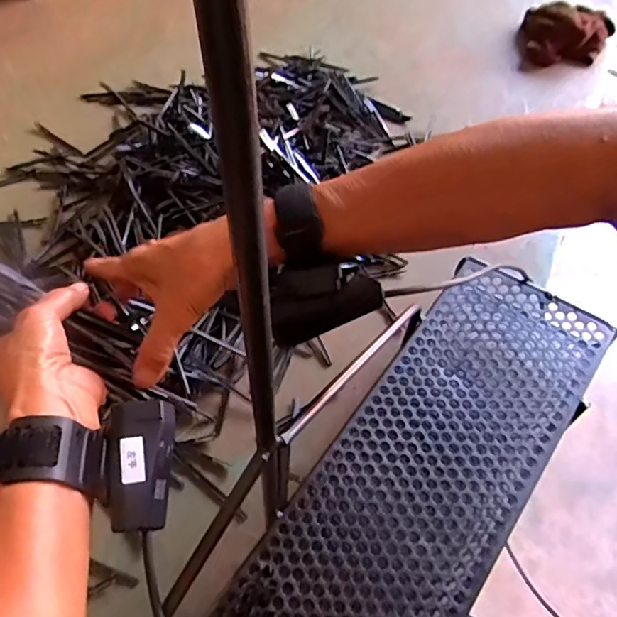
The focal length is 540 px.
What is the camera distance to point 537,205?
30.2cm

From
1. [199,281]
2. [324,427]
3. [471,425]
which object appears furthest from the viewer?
[324,427]

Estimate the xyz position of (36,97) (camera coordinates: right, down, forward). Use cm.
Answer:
(-39.2, -30.3, 77.4)

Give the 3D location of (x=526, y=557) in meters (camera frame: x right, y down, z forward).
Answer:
(0.400, 0.459, 1.008)

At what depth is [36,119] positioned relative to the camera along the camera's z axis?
748 millimetres

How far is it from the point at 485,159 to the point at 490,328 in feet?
0.772

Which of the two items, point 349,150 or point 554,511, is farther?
point 554,511

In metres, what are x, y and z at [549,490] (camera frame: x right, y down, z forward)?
(0.451, 0.345, 1.040)

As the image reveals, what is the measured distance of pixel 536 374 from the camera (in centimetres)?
46.7

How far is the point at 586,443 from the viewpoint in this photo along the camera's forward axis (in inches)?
43.18

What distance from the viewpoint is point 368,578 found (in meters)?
0.377

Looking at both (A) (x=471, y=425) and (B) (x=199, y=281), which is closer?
(B) (x=199, y=281)

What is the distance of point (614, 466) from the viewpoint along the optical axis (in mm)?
1083

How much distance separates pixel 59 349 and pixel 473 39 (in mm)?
773

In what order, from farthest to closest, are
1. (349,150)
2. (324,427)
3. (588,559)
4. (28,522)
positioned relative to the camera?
(588,559), (349,150), (324,427), (28,522)

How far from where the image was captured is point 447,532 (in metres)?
0.395

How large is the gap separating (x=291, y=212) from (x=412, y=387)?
8.27 inches

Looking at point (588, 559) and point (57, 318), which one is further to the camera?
point (588, 559)

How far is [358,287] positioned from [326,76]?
0.525 metres

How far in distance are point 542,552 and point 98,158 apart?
100.1 cm

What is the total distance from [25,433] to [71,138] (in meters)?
0.573

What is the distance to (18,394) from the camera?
0.293 metres

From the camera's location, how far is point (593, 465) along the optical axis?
1.074 metres
